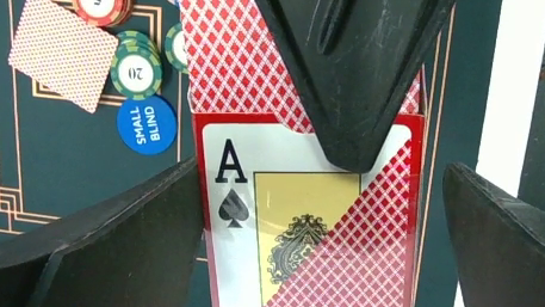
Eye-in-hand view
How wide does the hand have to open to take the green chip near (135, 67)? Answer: 3.9 cm
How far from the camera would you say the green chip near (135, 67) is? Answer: 34.4 cm
